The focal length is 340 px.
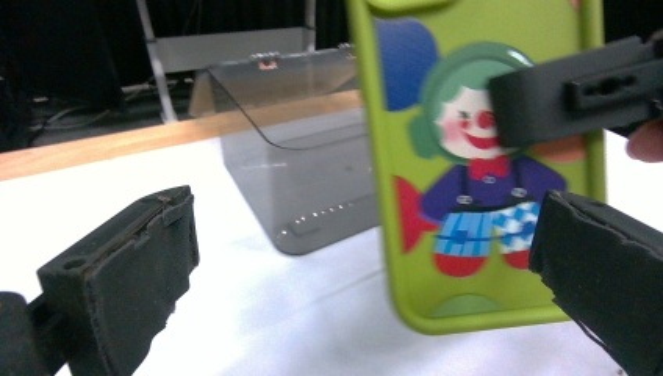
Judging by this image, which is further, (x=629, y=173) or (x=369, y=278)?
(x=629, y=173)

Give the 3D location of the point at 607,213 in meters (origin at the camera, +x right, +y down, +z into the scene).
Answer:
(0.059, 0.005, 0.072)

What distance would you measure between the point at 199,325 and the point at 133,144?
0.26m

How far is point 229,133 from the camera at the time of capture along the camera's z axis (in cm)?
29.5

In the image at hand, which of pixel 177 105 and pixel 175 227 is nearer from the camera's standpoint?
pixel 175 227

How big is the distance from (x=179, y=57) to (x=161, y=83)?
141 mm

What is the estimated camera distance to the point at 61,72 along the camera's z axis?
4.545 ft

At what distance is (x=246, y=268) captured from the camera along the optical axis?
0.25 meters

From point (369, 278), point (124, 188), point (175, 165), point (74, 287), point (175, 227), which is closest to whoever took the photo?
point (74, 287)

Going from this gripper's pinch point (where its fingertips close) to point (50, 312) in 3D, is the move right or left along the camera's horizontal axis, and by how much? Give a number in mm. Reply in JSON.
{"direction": "left", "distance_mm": 55}

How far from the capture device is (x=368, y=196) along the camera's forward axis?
0.27m

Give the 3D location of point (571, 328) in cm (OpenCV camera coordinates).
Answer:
(16.6, 9.7, 23.3)

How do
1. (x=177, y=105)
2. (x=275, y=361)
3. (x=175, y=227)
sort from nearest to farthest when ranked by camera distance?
1. (x=175, y=227)
2. (x=275, y=361)
3. (x=177, y=105)

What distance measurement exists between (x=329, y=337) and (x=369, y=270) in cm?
6.3

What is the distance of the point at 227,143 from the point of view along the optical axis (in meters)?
0.31

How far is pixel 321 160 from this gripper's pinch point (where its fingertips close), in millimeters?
110

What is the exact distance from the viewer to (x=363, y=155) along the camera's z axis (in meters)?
0.23

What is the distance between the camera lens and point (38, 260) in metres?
0.25

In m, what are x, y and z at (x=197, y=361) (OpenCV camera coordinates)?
(-0.079, 0.102, 0.199)

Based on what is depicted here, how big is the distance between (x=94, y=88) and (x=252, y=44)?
0.70 meters

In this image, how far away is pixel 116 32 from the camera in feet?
4.38

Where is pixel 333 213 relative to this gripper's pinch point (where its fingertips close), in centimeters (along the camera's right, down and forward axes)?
(-0.8, 1.2, 14.2)

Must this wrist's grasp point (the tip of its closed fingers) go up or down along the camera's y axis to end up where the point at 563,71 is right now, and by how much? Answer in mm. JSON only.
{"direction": "up", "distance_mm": 40}

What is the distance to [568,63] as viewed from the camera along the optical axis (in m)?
0.09

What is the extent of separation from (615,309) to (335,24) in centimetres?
205.5

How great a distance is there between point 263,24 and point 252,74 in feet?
5.11

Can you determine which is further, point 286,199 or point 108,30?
point 108,30
